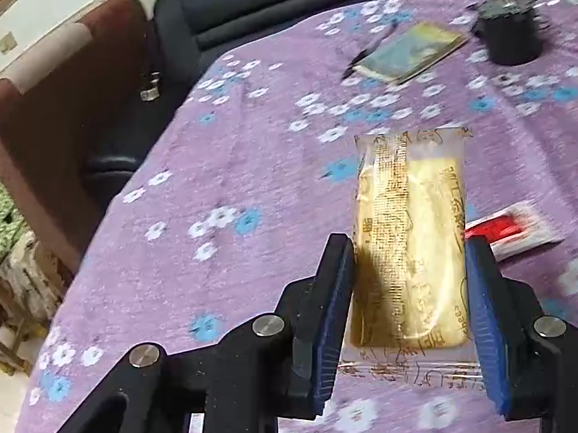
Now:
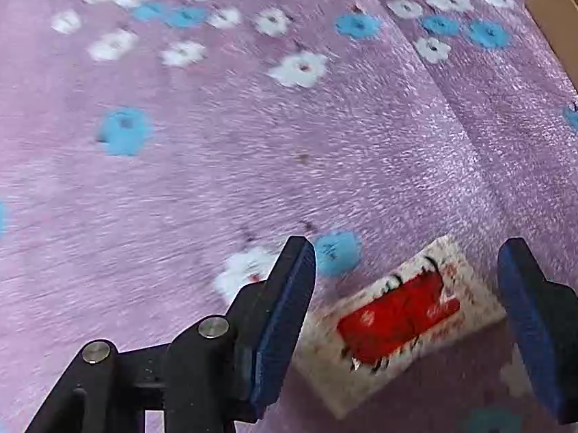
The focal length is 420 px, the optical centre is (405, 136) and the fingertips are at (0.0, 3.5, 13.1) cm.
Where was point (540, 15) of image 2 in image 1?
out of view
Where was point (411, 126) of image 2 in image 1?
[511, 149]
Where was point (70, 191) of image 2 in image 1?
[306, 201]
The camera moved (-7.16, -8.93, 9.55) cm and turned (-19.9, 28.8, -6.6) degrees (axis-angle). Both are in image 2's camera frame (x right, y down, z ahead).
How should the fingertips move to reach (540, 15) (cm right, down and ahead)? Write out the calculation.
In image 1: out of view, so can't triangulate
Depth by eye ≈ 23.7 cm
Right of the camera ≈ 8.1 cm
Down from the camera ≈ -7.3 cm
From the fingertips = (right, down, depth) - fingertips = (8.1, -7.3, 23.7) - (0.0, 3.5, 13.1) = (8.1, -10.8, 10.6) cm
Between the fingers? no
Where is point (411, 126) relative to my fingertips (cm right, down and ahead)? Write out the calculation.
In image 1: (511, 149)
Lens distortion: small
Without the rotation = (511, 149) rotated by (19.9, -28.8, 6.6) degrees = (300, -5)
Shift in y = -5 - 126 = -131 px
Pixels from centre = -5 - 136 = -141 px
Depth = (focal length * move down - pixels from centre * move ahead) / shift = (420 * (-8.93) - (-141) * 9.55) / (-131) = (-3750.6 - (-1346.55)) / (-131) = -2404.05 / (-131) = 18.4 cm
Right of the camera = (x - centre x) * depth / focal length = (411 - 405) * 18.4 / 420 = 0.3 cm
Down from the camera = (y - centre y) * depth / focal length = (126 - 136) * 18.4 / 420 = -0.4 cm
From the fingertips = (right, down, depth) - fingertips = (0.3, -0.4, 18.4) - (0.0, 3.5, 13.1) = (0.3, -3.9, 5.3) cm
Between the fingers? no
